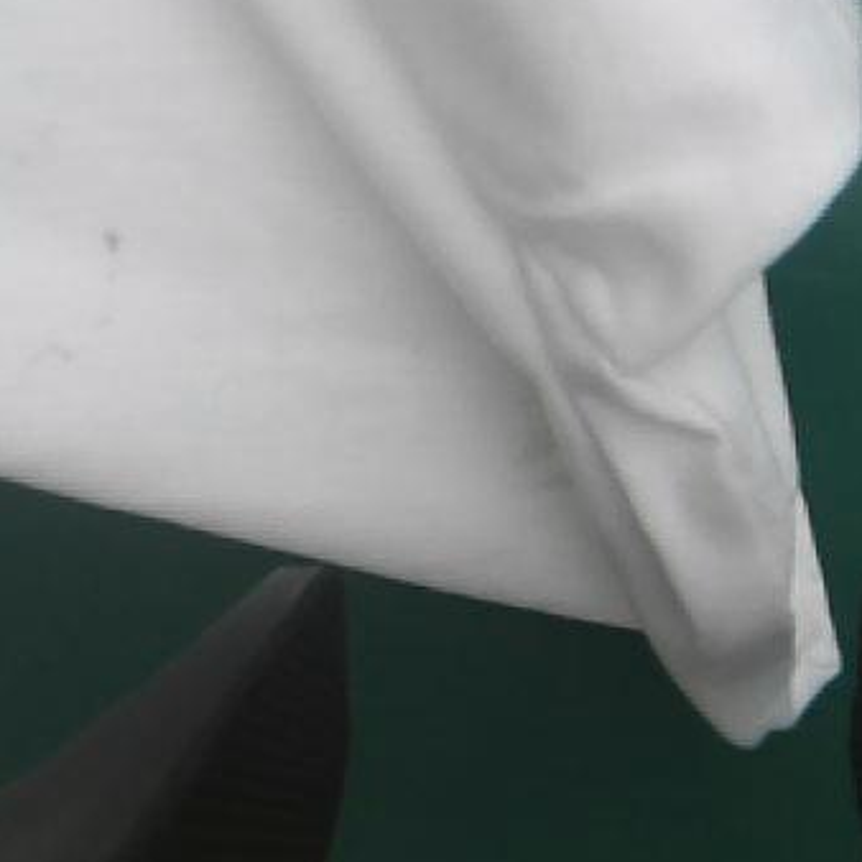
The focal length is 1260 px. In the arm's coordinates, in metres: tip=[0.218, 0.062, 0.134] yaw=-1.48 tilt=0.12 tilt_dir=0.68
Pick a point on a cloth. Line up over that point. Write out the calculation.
Cloth: at (302, 167)
Going straight down, the gripper lands at: (617, 508)
Offset right in the image ≈ -0.044 m
Offset up in the image ≈ 0.040 m
Image right, in the arm's axes = (cos(yaw), sin(yaw)) = (cos(-1.48), sin(-1.48)) = (0.091, -0.996)
Image up, in the arm's axes = (-sin(yaw), cos(yaw)) = (0.996, 0.091)
Move = offset right × image right + offset up × image up = -0.044 × (0.091, -0.996) + 0.040 × (0.996, 0.091) = (0.036, 0.047) m
Target = tip + move = (0.218, 0.062) + (0.036, 0.047) = (0.254, 0.109) m
Length of the move = √(0.036² + 0.047²) = 0.059 m
Already lined up (within 0.02 m)? 0.059 ≥ 0.02, so no
